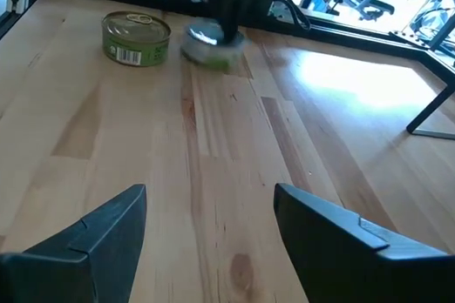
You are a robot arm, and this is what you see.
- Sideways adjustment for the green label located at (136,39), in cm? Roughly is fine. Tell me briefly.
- Probably 7 centimetres left.
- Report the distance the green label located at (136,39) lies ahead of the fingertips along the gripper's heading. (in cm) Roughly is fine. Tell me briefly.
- Roughly 26 centimetres.
